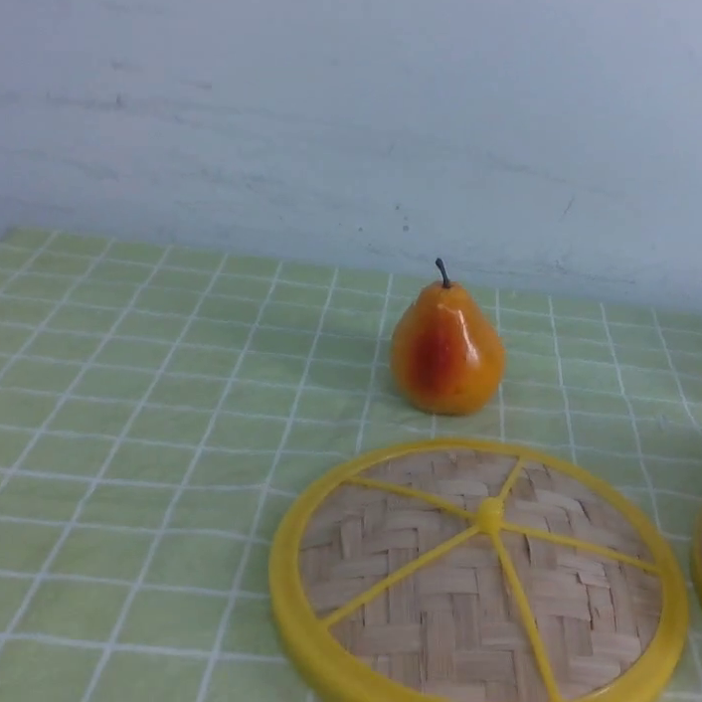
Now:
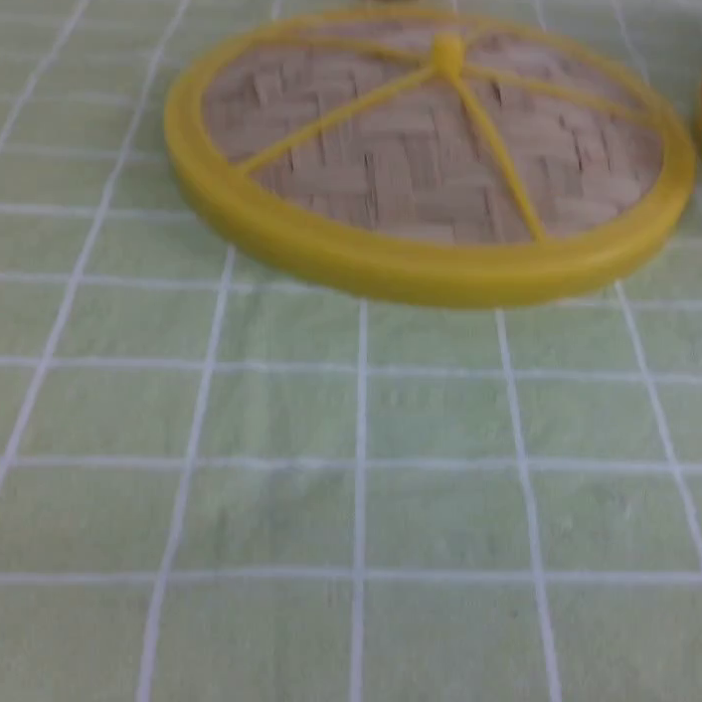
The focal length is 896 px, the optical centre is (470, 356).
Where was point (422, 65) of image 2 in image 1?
[470, 523]
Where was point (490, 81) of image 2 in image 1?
[523, 536]
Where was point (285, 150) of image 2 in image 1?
[360, 606]
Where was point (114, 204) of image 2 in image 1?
[225, 646]
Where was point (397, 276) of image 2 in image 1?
out of view
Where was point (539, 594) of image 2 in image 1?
out of view
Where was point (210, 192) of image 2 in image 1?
[299, 645]
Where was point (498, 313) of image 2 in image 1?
out of view
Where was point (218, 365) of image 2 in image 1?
out of view
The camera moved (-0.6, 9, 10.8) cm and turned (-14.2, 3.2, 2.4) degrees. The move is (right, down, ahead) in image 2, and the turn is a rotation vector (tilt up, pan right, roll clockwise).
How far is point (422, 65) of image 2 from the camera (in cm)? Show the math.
In image 1: (470, 523)
Lens distortion: small
With the camera's turn undone = (470, 523) rotated by (14.2, -3.2, -2.4) degrees = (422, 300)
Shift in y = 300 - 65 = 235 px
Pixels from centre = 300 - 356 = -56 px
Depth = (focal length × move down - pixels from centre × move ahead) / shift = (896 × 9 - (-56) × 10.8) / 235 = (8064 - (-604.8)) / 235 = 8668.8 / 235 = 36.9 cm
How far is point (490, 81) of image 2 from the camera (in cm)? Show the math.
In image 1: (523, 536)
Lens distortion: small
With the camera's turn undone = (523, 536) rotated by (14.2, -3.2, -2.4) degrees = (475, 310)
Shift in y = 310 - 81 = 229 px
Pixels from centre = 310 - 356 = -46 px
Depth = (focal length × move down - pixels from centre × move ahead) / shift = (896 × 9 - (-46) × 10.8) / 229 = (8064 - (-496.8)) / 229 = 8560.8 / 229 = 37.4 cm
